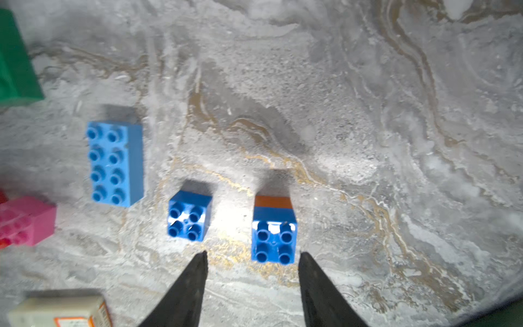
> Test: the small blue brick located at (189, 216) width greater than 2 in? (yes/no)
no
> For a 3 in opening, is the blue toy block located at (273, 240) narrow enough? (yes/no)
yes
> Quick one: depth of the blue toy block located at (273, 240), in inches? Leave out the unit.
5
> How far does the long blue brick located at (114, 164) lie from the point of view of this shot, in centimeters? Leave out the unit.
14
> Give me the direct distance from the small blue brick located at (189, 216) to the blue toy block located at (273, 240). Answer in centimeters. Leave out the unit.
7
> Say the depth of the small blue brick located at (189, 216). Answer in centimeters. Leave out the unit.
15
